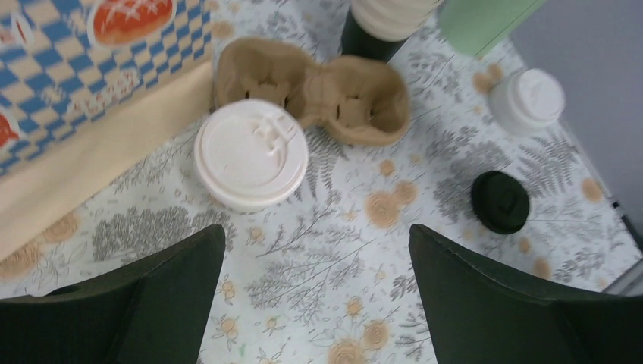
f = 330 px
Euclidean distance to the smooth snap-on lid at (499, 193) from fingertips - 14.5 in.
